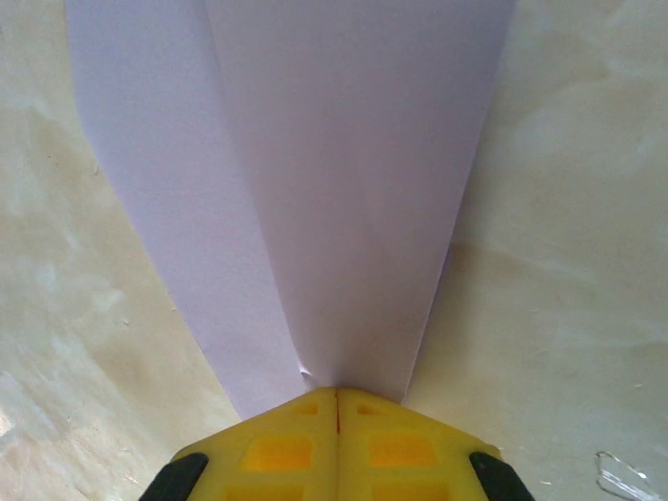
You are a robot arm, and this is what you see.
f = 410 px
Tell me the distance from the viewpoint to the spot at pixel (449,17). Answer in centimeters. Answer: Approximately 6.0 centimeters.
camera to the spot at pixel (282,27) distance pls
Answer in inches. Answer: Approximately 2.8 inches.
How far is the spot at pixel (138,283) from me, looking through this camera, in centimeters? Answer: Looks like 11.3 centimeters.
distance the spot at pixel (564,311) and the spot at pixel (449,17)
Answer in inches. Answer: Estimated: 1.9 inches.
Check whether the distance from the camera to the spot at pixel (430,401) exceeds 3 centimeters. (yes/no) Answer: Yes
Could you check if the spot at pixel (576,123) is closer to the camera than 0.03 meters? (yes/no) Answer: No
